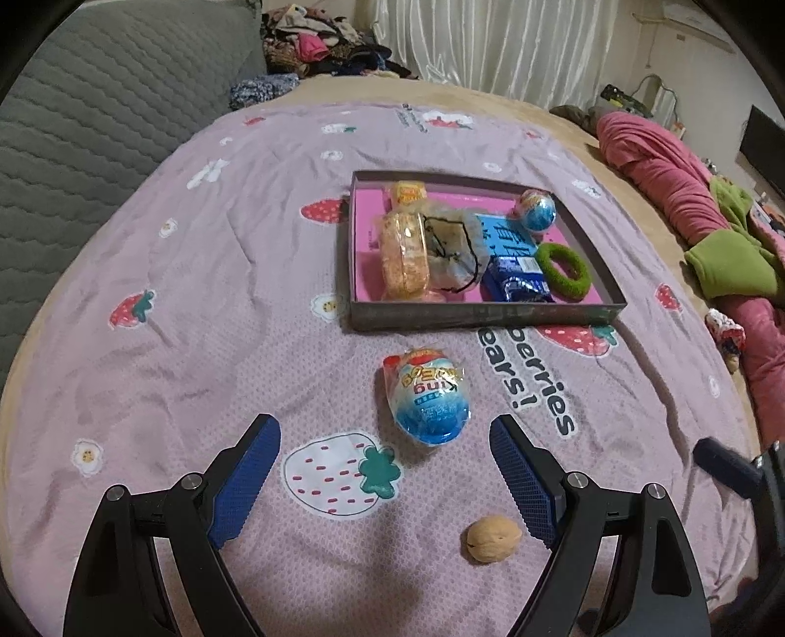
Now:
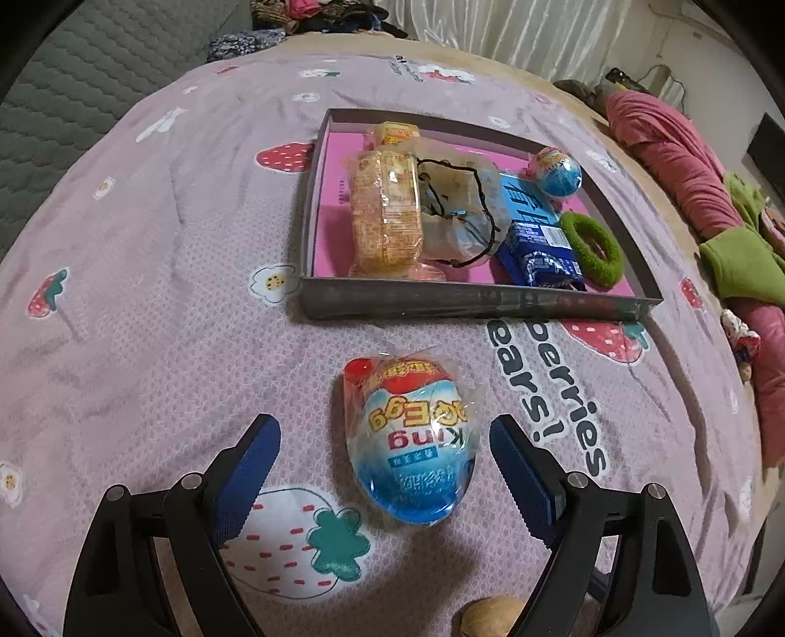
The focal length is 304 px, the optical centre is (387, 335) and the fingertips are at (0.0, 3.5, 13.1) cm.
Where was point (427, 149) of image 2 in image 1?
[431, 208]
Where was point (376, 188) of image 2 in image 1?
[397, 241]
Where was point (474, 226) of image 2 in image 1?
[465, 263]
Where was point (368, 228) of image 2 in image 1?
[393, 269]
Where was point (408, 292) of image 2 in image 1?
[421, 310]
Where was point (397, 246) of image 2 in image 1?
[412, 281]
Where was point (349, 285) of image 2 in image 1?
[382, 307]
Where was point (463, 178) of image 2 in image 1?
[456, 229]
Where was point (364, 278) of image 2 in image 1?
[392, 301]
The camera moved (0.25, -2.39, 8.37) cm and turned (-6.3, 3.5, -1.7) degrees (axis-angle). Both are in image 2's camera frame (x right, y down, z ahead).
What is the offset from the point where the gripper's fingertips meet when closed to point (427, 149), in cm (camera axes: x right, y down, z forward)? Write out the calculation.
Same point in image 1: (431, 208)
Lens distortion: too large to triangulate
Depth ≈ 17.8 cm
Right of the camera ≈ 2.7 cm
Down from the camera ≈ -12.7 cm
Offset = (right, down, depth) − fingertips = (2.7, -12.7, 17.8) − (0.0, 3.5, 13.1) = (2.7, -16.2, 4.7) cm
Would closing now pinch that exact spot? no
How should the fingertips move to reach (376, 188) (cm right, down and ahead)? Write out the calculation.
Same point in image 1: (397, 241)
Lens distortion: too large to triangulate
Depth ≈ 15.9 cm
Right of the camera ≈ -0.7 cm
Down from the camera ≈ -8.4 cm
Offset = (right, down, depth) − fingertips = (-0.7, -8.4, 15.9) − (0.0, 3.5, 13.1) = (-0.7, -11.9, 2.8) cm
Would closing now pinch that exact spot? no
